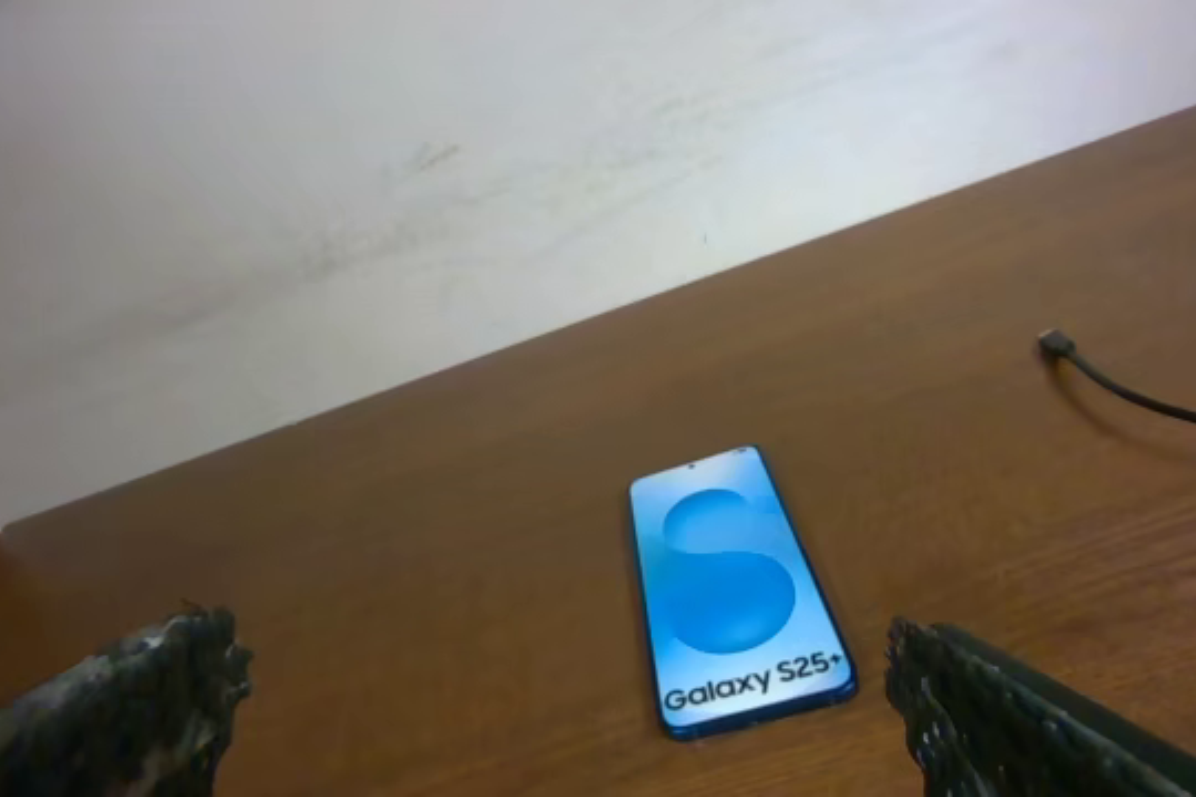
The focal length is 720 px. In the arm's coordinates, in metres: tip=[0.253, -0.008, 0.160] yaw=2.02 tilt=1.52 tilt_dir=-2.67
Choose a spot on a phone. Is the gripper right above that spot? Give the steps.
Phone: at (749, 656)
Going straight down, the gripper lands: below the image
Gap right in the image ≈ 0.012 m
Gap up in the image ≈ 0.132 m
Image right, in the arm's axes = (cos(yaw), sin(yaw)) = (cos(2.02), sin(2.02)) = (-0.434, 0.901)
Image up, in the arm's axes = (-sin(yaw), cos(yaw)) = (-0.901, -0.434)
Move = gap right × image right + gap up × image up = 0.012 × (-0.434, 0.901) + 0.132 × (-0.901, -0.434) = (-0.124, -0.046) m
Goal = tip + move = (0.253, -0.008) + (-0.124, -0.046) = (0.129, -0.054) m
Distance to move = √((-0.124)² + (-0.046)²) = 0.132 m
Lined up (within 0.02 m)? 0.132 ≥ 0.02, so no
